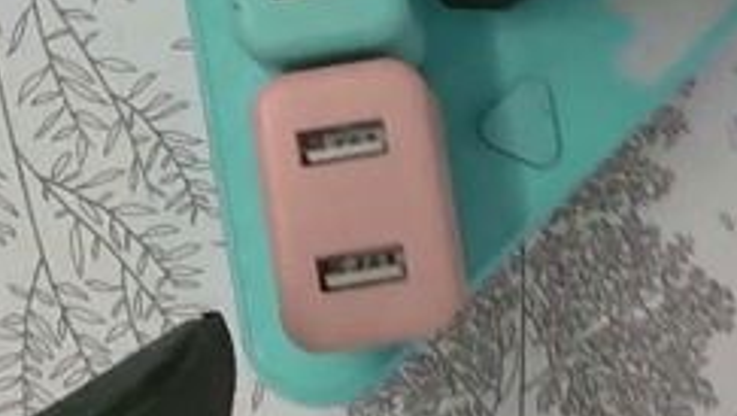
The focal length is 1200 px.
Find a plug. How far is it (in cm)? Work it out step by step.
Pixel: (368, 268)
Edge pixels: (336, 65), (381, 347)
Size in pixels = √((381 - 336)² + (347 - 65)²) = 286 px
True size ≈ 4.0 cm
Depth = focal length × true size / size in pixels = 1200 × 4.0 / 286 = 16.8 cm
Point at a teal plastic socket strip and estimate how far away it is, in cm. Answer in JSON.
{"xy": [550, 83], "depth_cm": 21.0}
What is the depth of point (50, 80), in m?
0.235
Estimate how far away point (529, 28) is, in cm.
21.0
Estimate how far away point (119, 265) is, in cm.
23.6
